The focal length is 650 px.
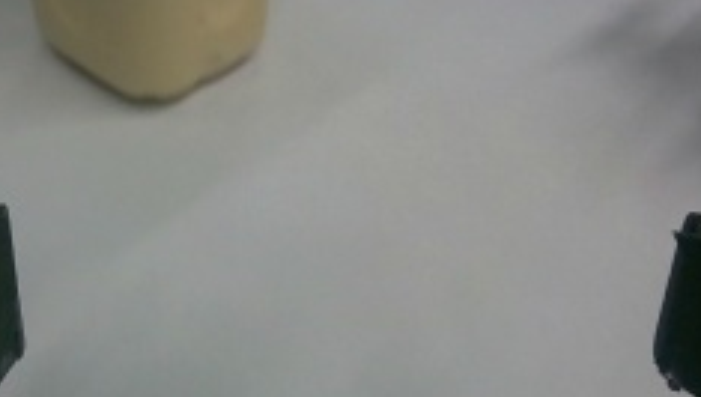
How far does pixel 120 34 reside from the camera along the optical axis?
0.238 m

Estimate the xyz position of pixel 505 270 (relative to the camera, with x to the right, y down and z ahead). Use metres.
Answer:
(0.055, 0.026, 0.243)

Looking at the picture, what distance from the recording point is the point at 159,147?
0.251m

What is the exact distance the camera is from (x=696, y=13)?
1.373ft

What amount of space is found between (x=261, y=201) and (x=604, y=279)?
0.130 m

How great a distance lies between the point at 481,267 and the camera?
0.241 m

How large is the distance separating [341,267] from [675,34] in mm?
277

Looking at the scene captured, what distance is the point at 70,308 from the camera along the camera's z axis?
0.194 metres

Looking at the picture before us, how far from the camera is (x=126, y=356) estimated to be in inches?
7.39

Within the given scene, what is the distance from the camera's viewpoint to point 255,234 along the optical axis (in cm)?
23.1

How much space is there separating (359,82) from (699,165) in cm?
15.8

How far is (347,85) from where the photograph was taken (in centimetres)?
30.3

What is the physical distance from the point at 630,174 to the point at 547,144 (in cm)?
3.7

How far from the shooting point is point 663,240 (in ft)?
0.887

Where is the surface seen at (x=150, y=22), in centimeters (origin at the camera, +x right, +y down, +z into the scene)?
(-7.4, -6.5, 23.3)

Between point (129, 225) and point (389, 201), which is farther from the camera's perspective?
point (389, 201)

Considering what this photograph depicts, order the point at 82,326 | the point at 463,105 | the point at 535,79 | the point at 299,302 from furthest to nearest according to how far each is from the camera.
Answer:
1. the point at 535,79
2. the point at 463,105
3. the point at 299,302
4. the point at 82,326

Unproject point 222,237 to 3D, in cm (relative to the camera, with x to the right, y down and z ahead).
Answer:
(-4.6, 1.4, 22.6)

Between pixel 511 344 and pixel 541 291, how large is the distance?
0.094 feet

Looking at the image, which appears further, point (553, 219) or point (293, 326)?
point (553, 219)

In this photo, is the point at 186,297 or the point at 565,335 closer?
the point at 186,297

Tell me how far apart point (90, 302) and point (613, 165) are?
226 millimetres

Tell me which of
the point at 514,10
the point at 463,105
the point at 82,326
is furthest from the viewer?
the point at 514,10
